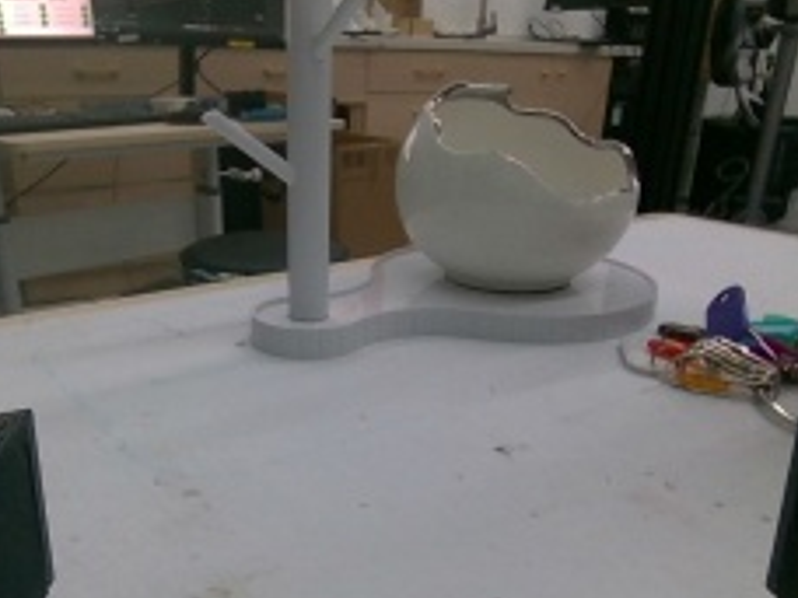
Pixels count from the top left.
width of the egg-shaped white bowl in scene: 12.5 centimeters
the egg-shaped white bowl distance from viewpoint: 37.8 centimeters
